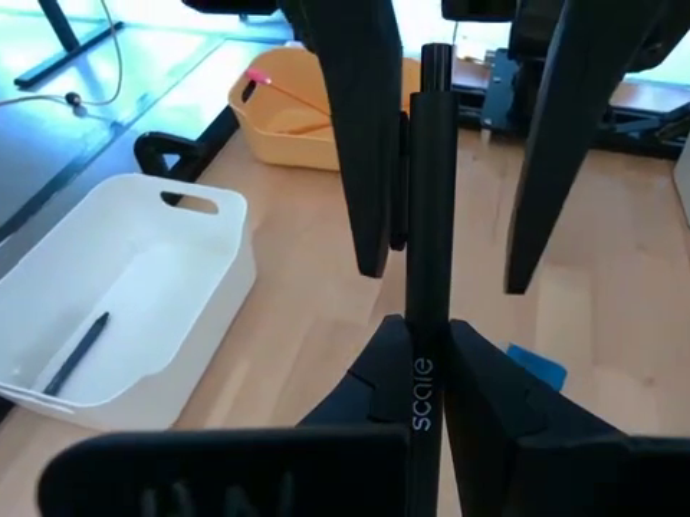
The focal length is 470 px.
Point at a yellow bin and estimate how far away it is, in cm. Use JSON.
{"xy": [273, 115], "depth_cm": 58.4}
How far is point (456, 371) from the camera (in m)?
0.084
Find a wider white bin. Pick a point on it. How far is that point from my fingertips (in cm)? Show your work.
Where the fingertips would meet: at (434, 344), depth ≈ 11.0 cm
Wider white bin: at (143, 259), depth ≈ 44.2 cm
Forward = object depth - fingertip depth = 44.2 - 11.0 = 33.2 cm
Right of the fingertips ≈ -24.7 cm
Down from the fingertips ≈ -2.3 cm
Total distance = sqrt(forward^2 + right^2 + down^2) = sqrt(33.2^2 + (-24.7)^2 + (-2.3)^2) = 41.4 cm
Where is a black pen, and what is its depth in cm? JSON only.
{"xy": [91, 336], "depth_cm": 38.4}
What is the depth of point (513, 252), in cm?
10.0
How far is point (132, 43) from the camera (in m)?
2.562
